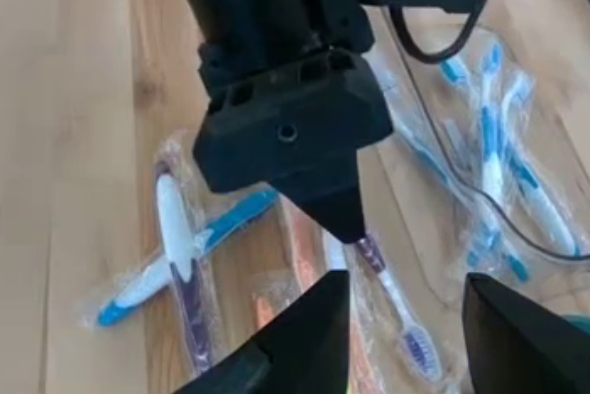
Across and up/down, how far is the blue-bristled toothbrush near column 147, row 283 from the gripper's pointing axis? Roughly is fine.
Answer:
Shift 5 inches to the left and 3 inches down.
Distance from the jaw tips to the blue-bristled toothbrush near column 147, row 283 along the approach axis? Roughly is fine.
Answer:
Roughly 6 inches ahead of the tips.
